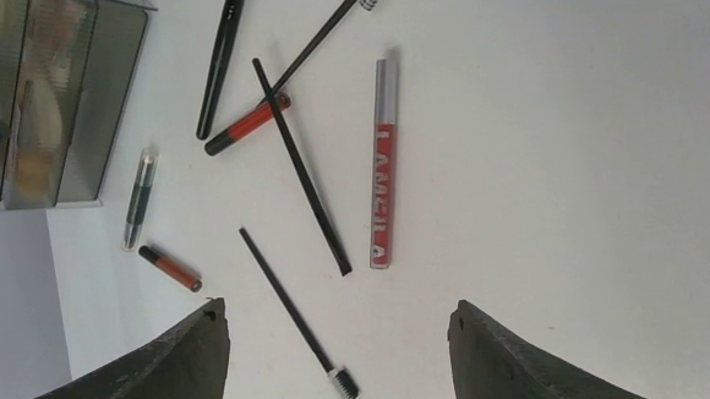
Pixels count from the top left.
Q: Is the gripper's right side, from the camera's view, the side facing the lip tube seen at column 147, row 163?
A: No.
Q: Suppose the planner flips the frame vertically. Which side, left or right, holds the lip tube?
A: Left.
